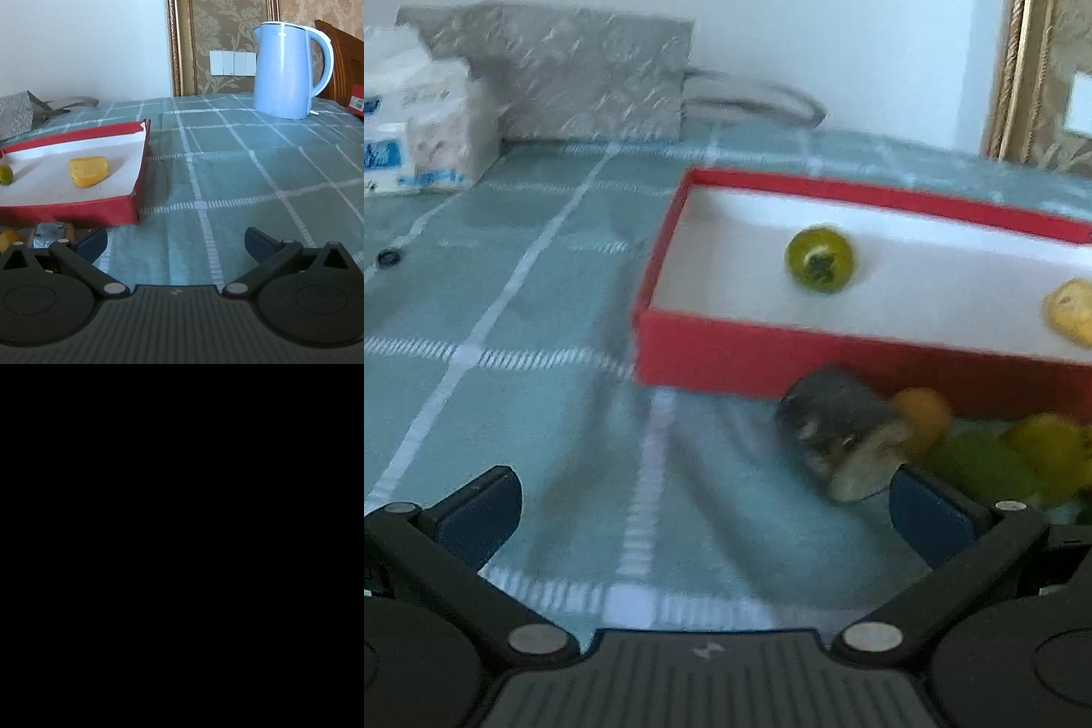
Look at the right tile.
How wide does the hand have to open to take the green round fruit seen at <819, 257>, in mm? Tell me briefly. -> To fit around the green round fruit seen at <819, 257>, the fingers should spread 36 millimeters.
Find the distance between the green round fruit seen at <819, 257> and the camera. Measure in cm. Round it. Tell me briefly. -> Looking through the camera, the green round fruit seen at <819, 257> is about 28 centimeters away.
